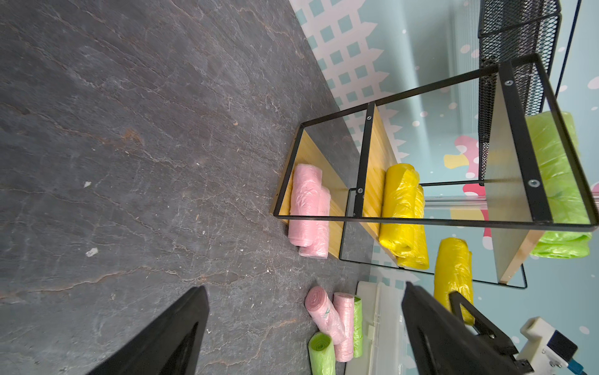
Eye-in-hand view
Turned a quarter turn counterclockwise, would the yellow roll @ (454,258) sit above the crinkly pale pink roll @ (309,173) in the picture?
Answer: yes
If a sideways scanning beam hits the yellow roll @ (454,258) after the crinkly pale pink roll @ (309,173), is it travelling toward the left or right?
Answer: right
